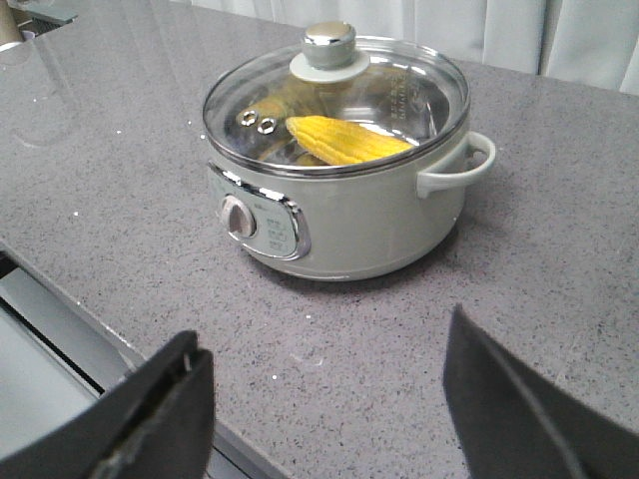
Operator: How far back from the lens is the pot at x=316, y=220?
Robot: about 0.379 meters
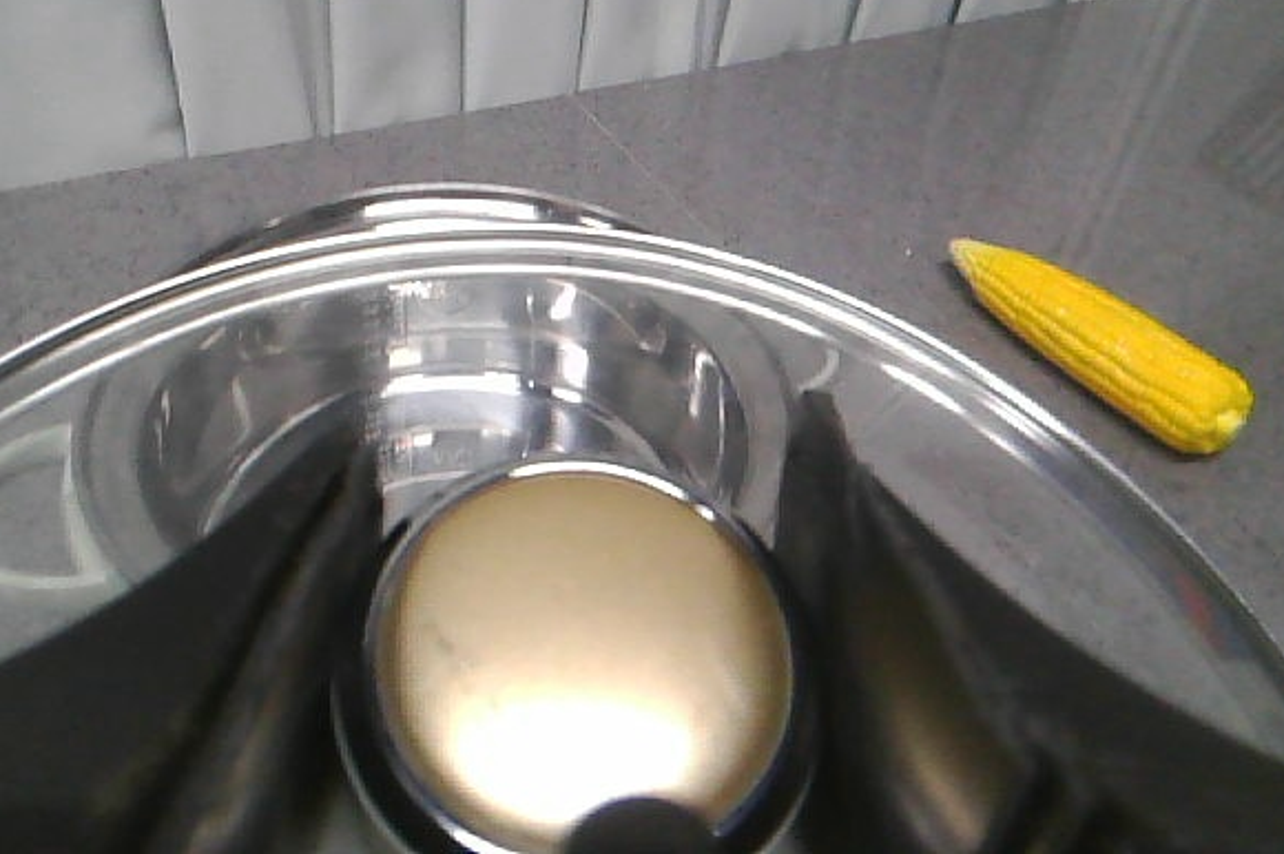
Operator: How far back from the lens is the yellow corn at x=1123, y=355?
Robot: about 0.563 meters
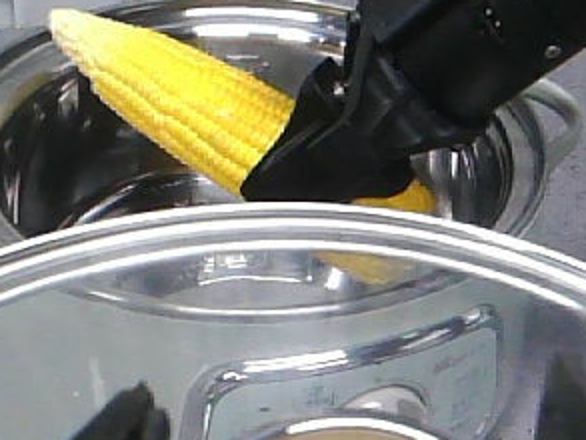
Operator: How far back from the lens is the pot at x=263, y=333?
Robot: about 0.300 meters
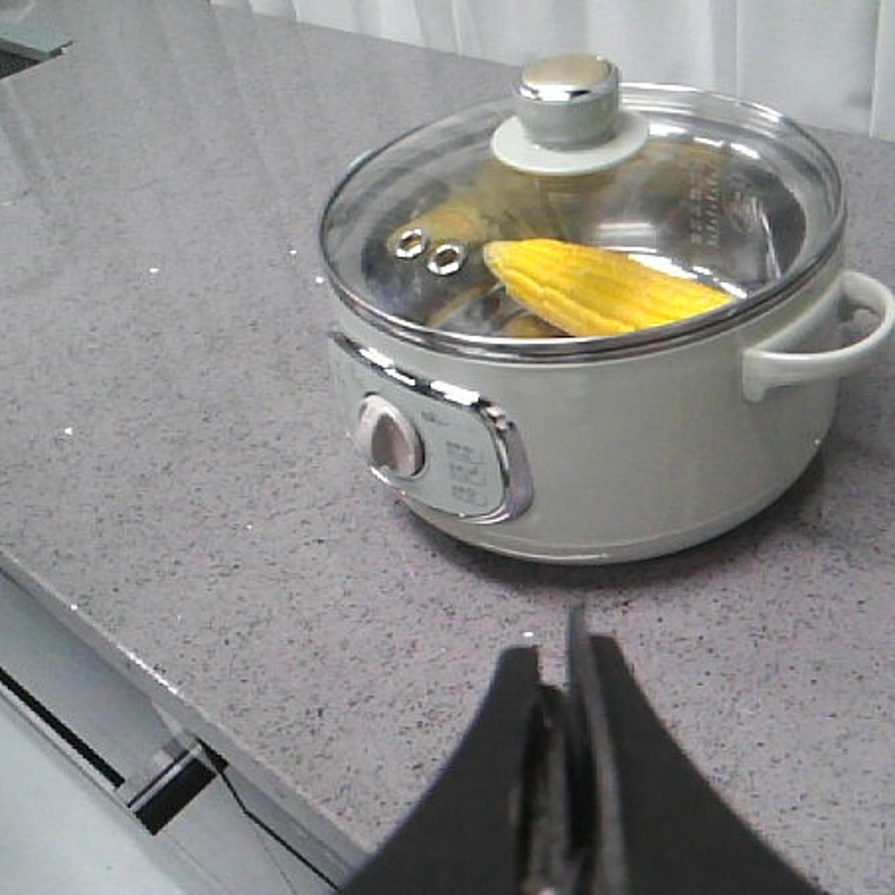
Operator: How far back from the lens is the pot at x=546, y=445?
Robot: about 0.382 meters
